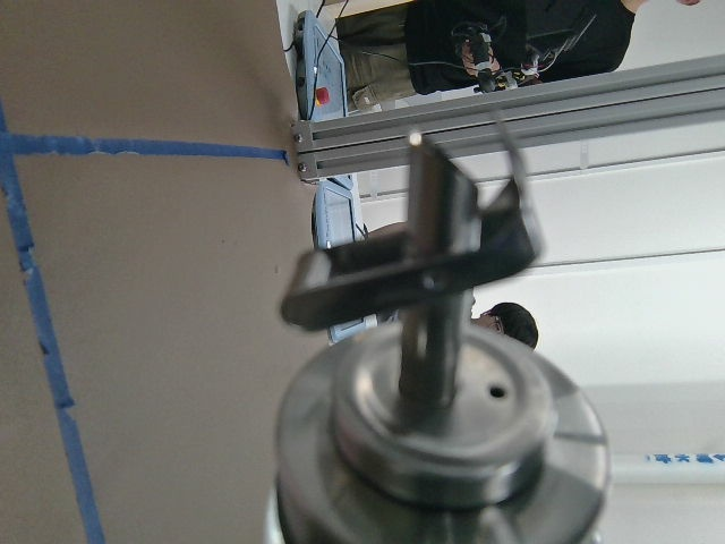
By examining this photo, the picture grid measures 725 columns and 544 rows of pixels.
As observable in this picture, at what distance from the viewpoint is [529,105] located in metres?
0.53

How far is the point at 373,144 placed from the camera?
569 mm

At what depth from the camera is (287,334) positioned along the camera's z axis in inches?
21.21

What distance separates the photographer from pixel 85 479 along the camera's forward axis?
0.880ft

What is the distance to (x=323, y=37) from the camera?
102.1cm

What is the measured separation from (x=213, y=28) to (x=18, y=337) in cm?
31.6

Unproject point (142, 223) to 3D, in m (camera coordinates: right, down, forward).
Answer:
(-0.140, -0.029, 0.331)

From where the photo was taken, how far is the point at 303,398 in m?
0.16

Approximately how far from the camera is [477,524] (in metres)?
0.13

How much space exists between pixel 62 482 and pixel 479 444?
22.2cm

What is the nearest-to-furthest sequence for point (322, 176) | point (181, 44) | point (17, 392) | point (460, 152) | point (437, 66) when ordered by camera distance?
1. point (17, 392)
2. point (181, 44)
3. point (460, 152)
4. point (322, 176)
5. point (437, 66)

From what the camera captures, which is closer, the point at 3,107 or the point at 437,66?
the point at 3,107

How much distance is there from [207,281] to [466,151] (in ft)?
1.00

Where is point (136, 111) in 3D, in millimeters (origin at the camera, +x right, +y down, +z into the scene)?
(-146, -102, 336)

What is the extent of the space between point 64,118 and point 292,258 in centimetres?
31.2

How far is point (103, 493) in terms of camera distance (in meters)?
0.28

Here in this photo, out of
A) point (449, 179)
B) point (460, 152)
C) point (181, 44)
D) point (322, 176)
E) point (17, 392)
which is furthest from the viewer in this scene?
point (322, 176)

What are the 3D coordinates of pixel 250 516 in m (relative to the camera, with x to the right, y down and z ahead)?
(-0.093, 0.203, 0.432)

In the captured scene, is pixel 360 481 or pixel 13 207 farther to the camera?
pixel 13 207

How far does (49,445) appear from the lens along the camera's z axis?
24.9cm

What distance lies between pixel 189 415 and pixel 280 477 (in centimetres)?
24.6

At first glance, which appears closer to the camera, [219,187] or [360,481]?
[360,481]

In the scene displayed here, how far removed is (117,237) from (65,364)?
0.08 m
